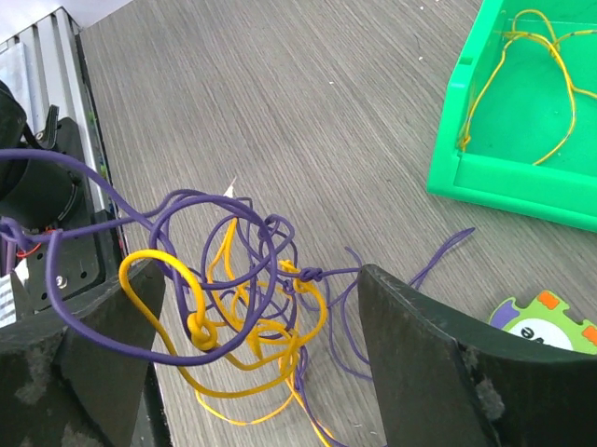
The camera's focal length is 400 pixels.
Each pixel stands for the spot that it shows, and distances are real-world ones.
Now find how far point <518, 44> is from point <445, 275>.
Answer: 7.4 inches
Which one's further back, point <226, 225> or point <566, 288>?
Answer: point <226, 225>
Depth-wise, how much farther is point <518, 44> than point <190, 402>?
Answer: 1.8 inches
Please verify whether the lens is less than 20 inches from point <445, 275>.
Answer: yes
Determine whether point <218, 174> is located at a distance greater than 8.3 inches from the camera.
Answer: yes
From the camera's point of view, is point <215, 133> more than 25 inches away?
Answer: no
